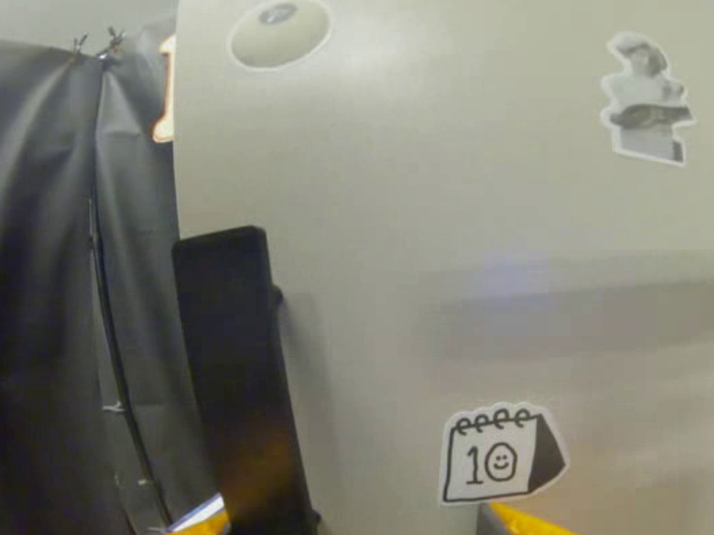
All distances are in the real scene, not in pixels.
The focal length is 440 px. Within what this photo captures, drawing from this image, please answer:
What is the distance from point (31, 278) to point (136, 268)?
196 millimetres

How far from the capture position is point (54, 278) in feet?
2.148

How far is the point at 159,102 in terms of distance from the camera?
76.5cm

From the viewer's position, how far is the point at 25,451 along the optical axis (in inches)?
20.81

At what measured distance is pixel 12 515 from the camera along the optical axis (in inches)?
18.20

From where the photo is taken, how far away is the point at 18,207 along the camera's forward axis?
0.612 meters

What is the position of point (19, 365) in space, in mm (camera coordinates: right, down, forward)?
(-561, 153, 565)

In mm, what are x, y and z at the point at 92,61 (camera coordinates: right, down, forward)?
(-593, -579, 785)

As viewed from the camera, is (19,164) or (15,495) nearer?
(15,495)

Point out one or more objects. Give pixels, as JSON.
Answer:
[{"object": "small pale scrap", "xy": [205, 512]}]

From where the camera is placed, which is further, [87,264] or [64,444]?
[87,264]

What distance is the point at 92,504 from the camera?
59.3 centimetres

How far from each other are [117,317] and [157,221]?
8.26 inches

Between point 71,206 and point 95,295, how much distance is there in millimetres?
202

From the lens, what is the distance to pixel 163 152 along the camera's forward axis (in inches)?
29.39

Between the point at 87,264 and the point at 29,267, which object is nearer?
the point at 29,267

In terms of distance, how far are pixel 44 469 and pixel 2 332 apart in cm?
27.7

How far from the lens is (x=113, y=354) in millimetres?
703
